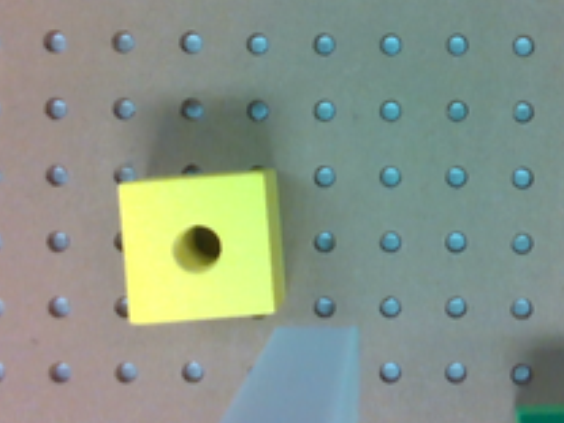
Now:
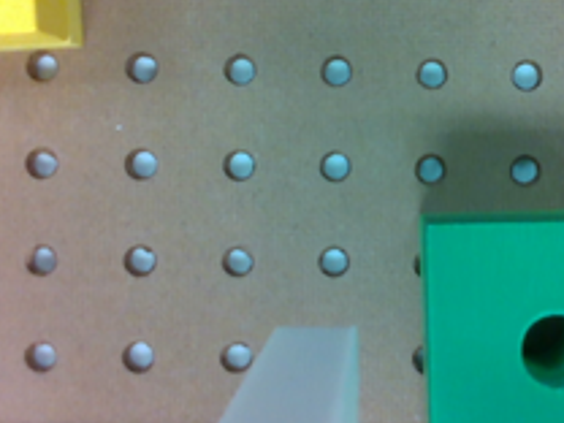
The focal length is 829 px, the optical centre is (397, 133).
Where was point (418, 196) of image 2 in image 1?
[513, 393]
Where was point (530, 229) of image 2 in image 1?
out of view
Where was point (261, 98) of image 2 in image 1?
[405, 327]
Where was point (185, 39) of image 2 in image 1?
[354, 287]
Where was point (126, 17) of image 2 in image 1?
[314, 274]
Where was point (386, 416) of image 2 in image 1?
out of view
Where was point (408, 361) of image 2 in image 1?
out of view
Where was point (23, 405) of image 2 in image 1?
out of view
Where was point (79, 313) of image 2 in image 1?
out of view
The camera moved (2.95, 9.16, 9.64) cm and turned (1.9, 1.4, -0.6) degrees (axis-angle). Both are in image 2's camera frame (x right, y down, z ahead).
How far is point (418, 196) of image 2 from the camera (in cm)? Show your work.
Match in image 1: (513, 393)
Lens distortion: small
Corrected for the turn = (513, 393) rotated by (-1.9, -1.4, 0.6) degrees = (491, 424)
Disparity in y = 424 - 196 = 228 px
Pixels from centre = 424 - 133 = 291 px
Depth = (focal length * move down - pixels from centre * move ahead) / disparity = (829 * 9.16 - 291 * 9.64) / 228 = (7593.64 - 2805.24) / 228 = 4788.4 / 228 = 21.0 cm
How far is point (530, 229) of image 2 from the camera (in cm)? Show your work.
Match in image 1: out of view, so can't triangulate
Depth by eye ~ 18.4 cm
